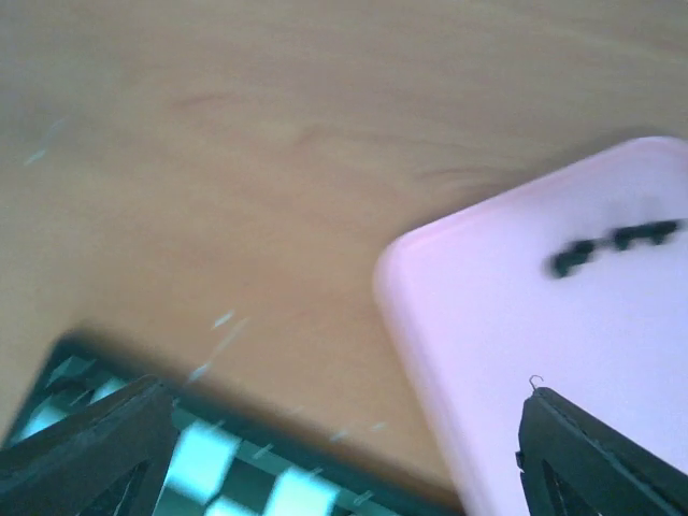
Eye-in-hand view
What distance separates the board located at [484, 311] from the camera? Answer in a sentence. -> The z-distance from the camera to the board located at [484, 311] is 10.5 inches.
Left or right: where is the board located at [484, 311] relative to the jaws? Answer in a sentence. -> Compared with the jaws, the board located at [484, 311] is off to the right.
